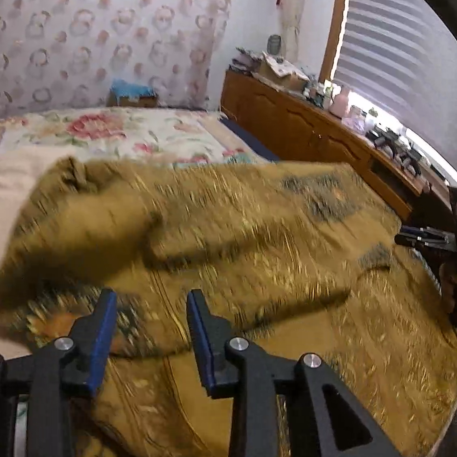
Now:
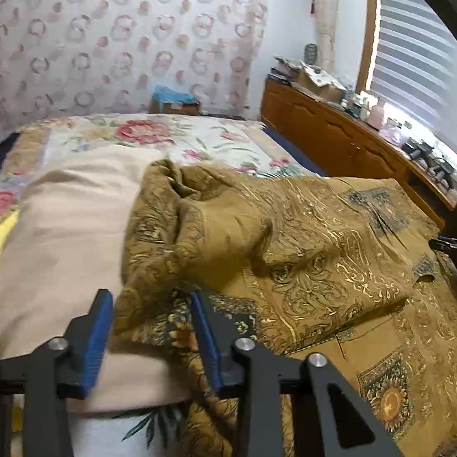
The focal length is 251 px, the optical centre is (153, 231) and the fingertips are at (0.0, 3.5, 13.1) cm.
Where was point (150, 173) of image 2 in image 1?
[48, 171]
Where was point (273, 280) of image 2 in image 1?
[169, 273]
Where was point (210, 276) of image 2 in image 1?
[83, 269]
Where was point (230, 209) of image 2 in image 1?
[110, 202]
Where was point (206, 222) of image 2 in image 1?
[67, 217]
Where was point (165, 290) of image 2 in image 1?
[29, 283]
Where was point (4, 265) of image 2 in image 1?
out of view
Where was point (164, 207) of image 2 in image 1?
[50, 203]
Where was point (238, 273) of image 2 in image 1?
[126, 266]
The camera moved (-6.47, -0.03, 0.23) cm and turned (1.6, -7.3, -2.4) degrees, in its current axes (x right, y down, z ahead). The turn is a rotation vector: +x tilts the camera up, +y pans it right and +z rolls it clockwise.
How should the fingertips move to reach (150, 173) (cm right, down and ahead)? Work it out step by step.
In image 1: (48, 171)
Lens distortion: too large to triangulate
Depth by eye ≈ 22.2 cm
Right of the camera = (x − centre x) × depth / focal length = (150 − 153) × 22.2 / 251 = -0.3 cm
Down from the camera = (y − centre y) × depth / focal length = (173 − 231) × 22.2 / 251 = -5.1 cm
Offset = (right, down, depth) − fingertips = (-0.3, -5.1, 22.2) − (0.0, 3.5, 13.1) = (-0.3, -8.6, 9.1) cm
Is that point where the fingertips would close? no
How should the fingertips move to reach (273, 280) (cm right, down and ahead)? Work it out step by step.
In image 1: (169, 273)
Lens distortion: too large to triangulate
Depth by eye ≈ 18.9 cm
Right of the camera ≈ 9.9 cm
Down from the camera ≈ 4.1 cm
Offset = (right, down, depth) − fingertips = (9.9, 4.1, 18.9) − (0.0, 3.5, 13.1) = (9.9, 0.6, 5.8) cm
Is that point where the fingertips would close? no
